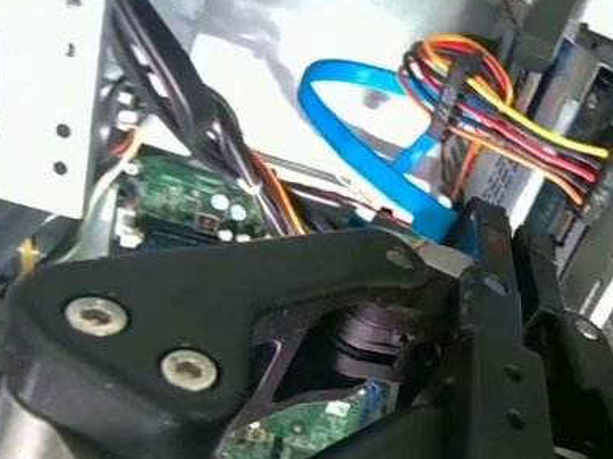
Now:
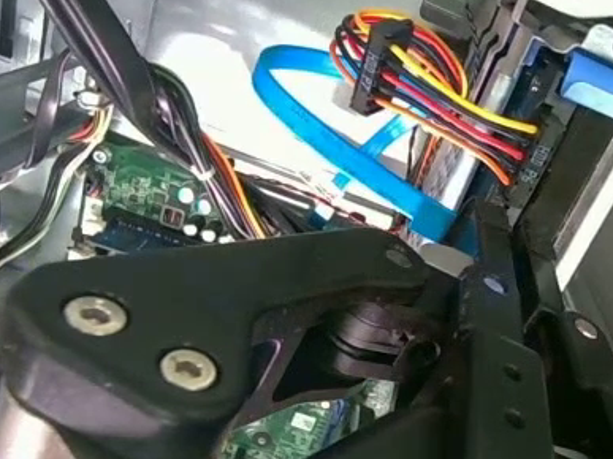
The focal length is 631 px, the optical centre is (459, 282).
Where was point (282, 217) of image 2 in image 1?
[326, 222]
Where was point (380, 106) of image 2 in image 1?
[452, 133]
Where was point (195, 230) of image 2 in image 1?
[231, 235]
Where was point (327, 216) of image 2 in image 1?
[368, 218]
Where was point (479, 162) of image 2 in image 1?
[547, 181]
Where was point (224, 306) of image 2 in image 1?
on the gripper
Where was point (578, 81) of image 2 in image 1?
out of view
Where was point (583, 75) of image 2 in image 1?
out of view
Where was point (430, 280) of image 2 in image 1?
on the gripper
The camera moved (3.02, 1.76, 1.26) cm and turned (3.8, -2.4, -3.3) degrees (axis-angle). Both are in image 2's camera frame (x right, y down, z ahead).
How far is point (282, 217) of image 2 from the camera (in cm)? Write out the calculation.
In image 1: (326, 222)
Lens distortion: small
Corrected for the turn = (326, 222) rotated by (-3.8, 2.4, 3.3) degrees = (356, 258)
Disparity in x = 356 - 282 = 74 px
Pixels from centre = 356 - 459 = -103 px
Depth = (focal length * move right - pixels from centre * move ahead) / disparity = (631 * 3.02 - (-103) * 1.26) / 74 = (1905.62 - (-129.78)) / 74 = 2035.4 / 74 = 27.5 cm
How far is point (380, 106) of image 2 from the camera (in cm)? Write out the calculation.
In image 1: (452, 133)
Lens distortion: small
Corrected for the turn = (452, 133) rotated by (-3.8, 2.4, 3.3) degrees = (486, 177)
Disparity in x = 486 - 380 = 106 px
Pixels from centre = 486 - 459 = 27 px
Depth = (focal length * move right - pixels from centre * move ahead) / disparity = (631 * 3.02 - 27 * 1.26) / 106 = (1905.62 - 34.02) / 106 = 1871.6 / 106 = 17.7 cm
